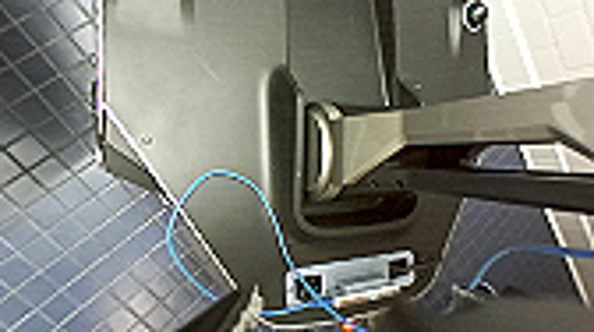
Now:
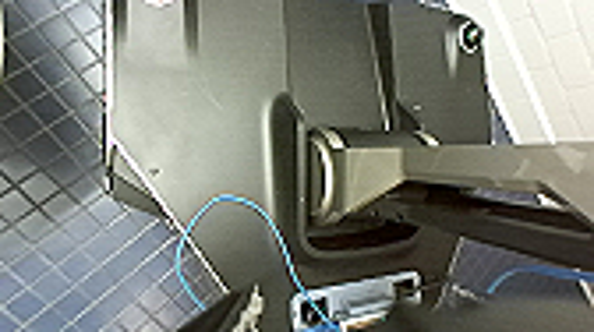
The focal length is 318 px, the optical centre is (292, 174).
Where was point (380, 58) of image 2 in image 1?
[380, 33]
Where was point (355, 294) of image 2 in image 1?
[348, 273]
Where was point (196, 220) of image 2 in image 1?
[189, 193]
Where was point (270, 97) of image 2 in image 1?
[268, 68]
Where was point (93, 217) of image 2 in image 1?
[83, 183]
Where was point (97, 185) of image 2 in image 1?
[87, 150]
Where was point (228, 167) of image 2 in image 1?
[222, 140]
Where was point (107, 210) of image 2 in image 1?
[98, 177]
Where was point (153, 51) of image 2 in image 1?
[147, 13]
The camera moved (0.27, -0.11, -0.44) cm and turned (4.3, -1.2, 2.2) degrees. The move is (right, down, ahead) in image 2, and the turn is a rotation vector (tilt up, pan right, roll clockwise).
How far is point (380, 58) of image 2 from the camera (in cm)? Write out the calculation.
Match in image 1: (380, 33)
Lens distortion: small
With the camera's turn undone = (380, 33) rotated by (-4.3, 1.2, -2.2) degrees = (380, 57)
Disparity in y = 57 − 58 = -1 px, too small to triangulate
Depth ≈ 55.7 cm
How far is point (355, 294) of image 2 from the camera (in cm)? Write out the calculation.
Match in image 1: (348, 273)
Lens distortion: small
With the camera's turn undone = (348, 273) rotated by (-4.3, 1.2, -2.2) degrees = (361, 298)
Disparity in x = 361 − 355 = 6 px, too small to triangulate
Depth ≈ 46.6 cm
